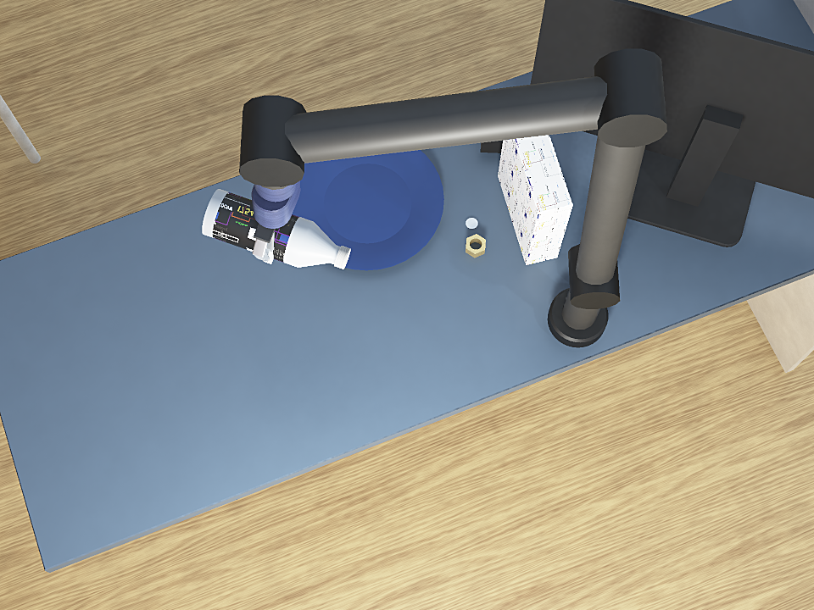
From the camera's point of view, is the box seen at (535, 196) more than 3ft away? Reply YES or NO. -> YES
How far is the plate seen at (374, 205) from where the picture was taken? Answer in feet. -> 6.5ft
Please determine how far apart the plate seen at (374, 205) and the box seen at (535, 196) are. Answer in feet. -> 1.1ft
